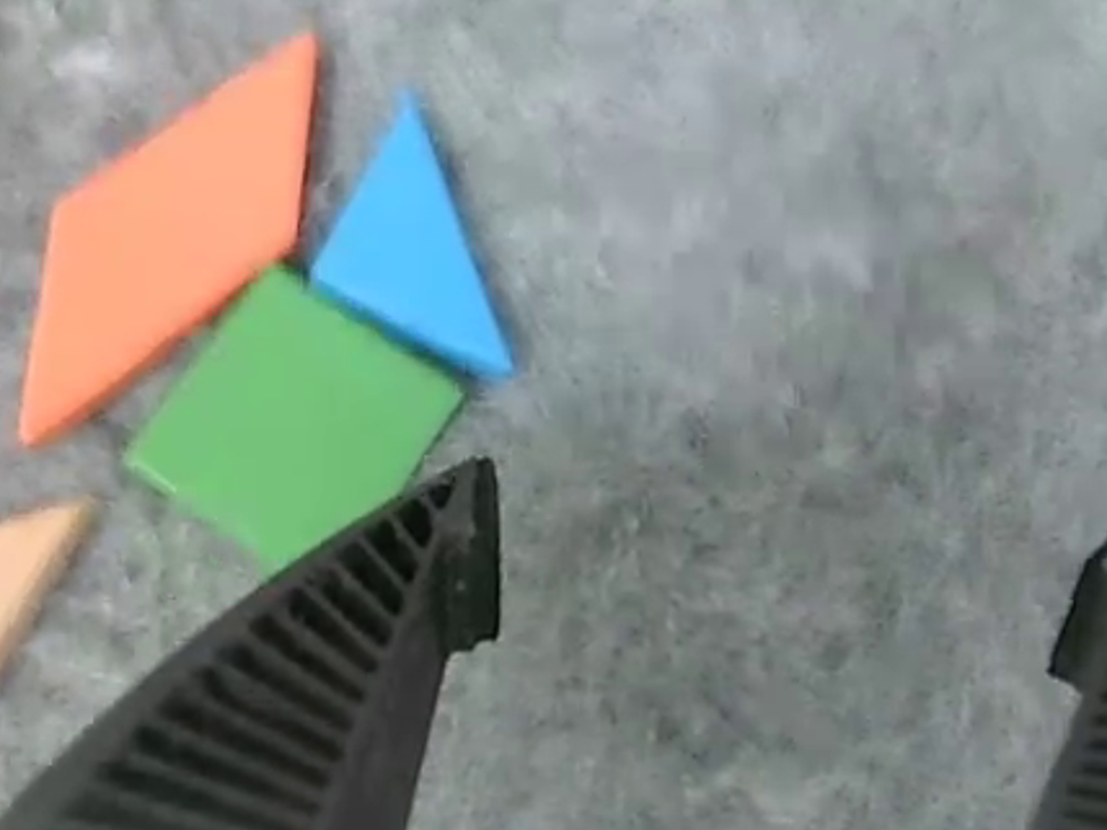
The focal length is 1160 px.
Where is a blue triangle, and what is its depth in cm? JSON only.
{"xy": [404, 246], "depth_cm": 18.1}
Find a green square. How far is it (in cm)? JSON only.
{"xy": [293, 412], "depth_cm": 17.2}
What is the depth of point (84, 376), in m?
0.17
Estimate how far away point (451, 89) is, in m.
0.20
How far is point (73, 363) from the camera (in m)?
0.17
